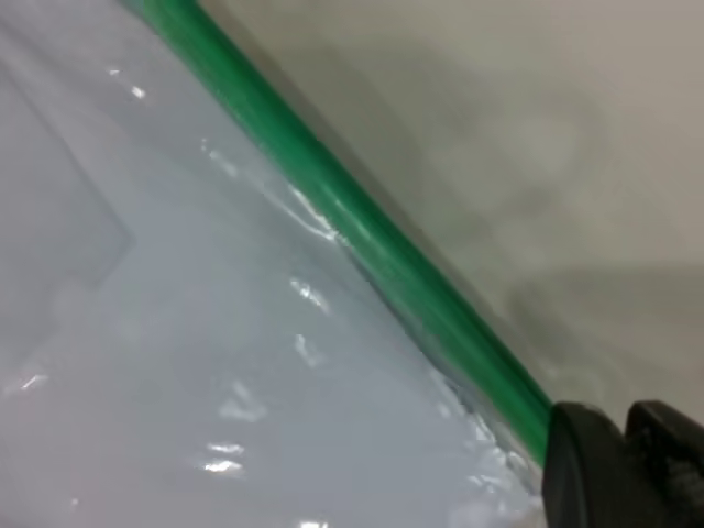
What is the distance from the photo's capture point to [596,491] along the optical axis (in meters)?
0.09

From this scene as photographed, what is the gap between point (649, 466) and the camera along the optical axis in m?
0.12

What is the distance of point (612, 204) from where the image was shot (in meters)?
0.15

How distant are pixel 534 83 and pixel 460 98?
0.02 metres

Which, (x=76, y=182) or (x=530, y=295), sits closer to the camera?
(x=530, y=295)

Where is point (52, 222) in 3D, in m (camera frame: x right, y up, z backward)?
(-0.080, 0.013, -0.183)

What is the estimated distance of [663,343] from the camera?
147mm

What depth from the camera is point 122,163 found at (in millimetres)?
179

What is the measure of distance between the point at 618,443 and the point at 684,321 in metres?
0.05

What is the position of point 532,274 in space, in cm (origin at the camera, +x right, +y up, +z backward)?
(4.3, -0.1, -15.3)

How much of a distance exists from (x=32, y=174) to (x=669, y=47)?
16.3cm

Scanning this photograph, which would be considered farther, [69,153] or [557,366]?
[69,153]

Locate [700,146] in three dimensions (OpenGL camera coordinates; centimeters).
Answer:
(7.7, 2.7, -14.7)

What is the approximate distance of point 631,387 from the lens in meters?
0.15

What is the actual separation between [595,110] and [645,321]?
4.9 cm

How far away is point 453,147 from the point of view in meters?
0.16

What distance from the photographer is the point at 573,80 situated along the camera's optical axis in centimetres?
15.4

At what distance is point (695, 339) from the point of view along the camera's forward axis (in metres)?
0.15

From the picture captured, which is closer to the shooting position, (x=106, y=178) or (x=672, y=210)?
(x=672, y=210)

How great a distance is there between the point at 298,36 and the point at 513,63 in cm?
5.3

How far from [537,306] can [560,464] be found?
0.166ft
